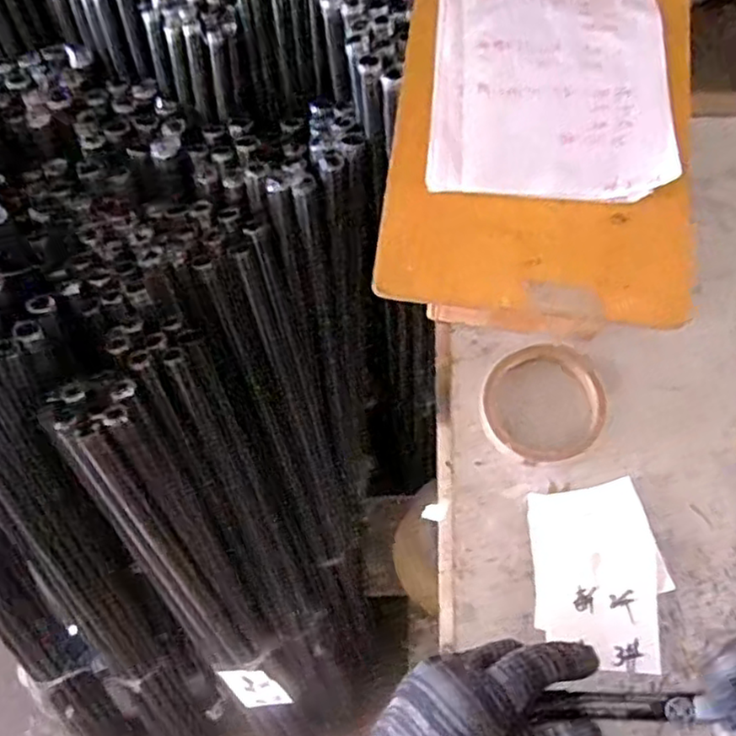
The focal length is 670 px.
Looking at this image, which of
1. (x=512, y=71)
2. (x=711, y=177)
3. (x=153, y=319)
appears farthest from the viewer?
(x=153, y=319)

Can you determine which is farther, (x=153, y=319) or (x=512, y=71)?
(x=153, y=319)

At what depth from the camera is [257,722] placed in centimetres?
105.1

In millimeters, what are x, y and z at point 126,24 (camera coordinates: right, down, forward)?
(-224, -310, 683)

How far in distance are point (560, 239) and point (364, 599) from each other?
27.10 inches

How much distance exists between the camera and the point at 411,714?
12.40 inches

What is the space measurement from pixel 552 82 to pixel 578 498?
0.936 ft

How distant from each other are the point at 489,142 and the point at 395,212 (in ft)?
0.266

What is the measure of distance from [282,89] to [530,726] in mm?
614

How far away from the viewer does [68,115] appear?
2.273ft

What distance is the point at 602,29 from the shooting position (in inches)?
19.80

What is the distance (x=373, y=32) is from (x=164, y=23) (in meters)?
0.192

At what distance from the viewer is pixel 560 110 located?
1.568 ft

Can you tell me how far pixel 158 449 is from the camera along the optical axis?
642mm

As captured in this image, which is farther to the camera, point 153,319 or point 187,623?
point 187,623

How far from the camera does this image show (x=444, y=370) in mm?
532

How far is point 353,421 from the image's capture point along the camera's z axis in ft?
2.968

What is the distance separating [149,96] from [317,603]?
664mm

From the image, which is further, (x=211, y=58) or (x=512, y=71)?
(x=211, y=58)

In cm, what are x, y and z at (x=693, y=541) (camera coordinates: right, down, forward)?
(23.4, 12.7, 46.7)

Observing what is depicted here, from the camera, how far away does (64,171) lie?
0.696 m

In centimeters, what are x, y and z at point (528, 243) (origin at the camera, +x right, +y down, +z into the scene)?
(10.4, -7.6, 45.0)

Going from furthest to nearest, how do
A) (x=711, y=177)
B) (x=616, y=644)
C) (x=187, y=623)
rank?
(x=187, y=623) > (x=711, y=177) > (x=616, y=644)
